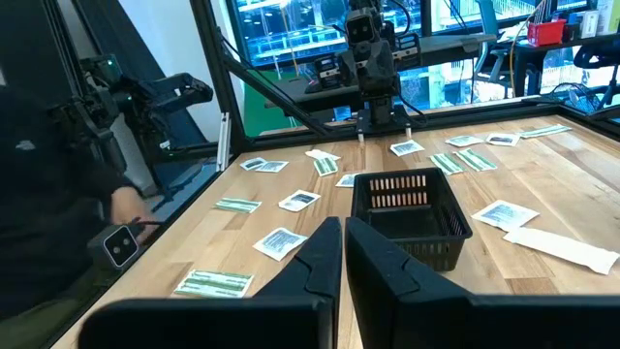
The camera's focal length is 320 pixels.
If the goal is clearance from the white packet located at 283,240, is the correct sideways move for the gripper right or left?
right
So in this frame, is the green-and-white strip packet located at 223,285 off to the left or the right of the gripper?
left
